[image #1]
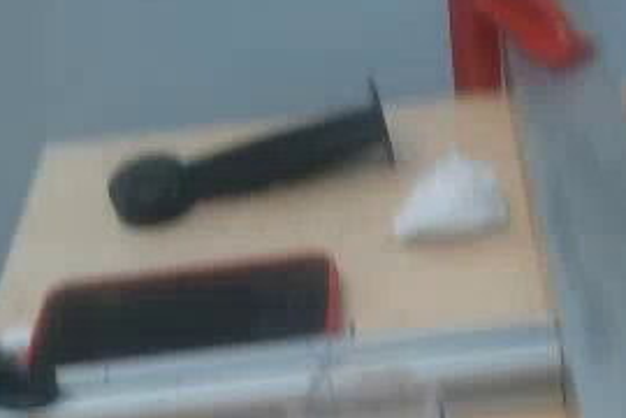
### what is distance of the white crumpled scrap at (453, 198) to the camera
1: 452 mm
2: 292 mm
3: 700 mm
3: 700 mm

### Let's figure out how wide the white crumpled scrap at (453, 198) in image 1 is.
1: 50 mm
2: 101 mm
1: 50 mm

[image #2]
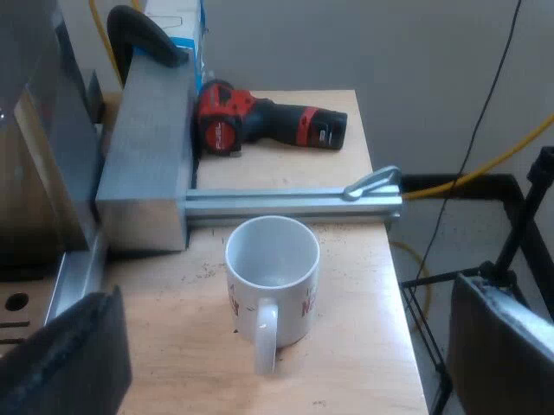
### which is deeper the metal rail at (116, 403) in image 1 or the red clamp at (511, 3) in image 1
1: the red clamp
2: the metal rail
1: the red clamp

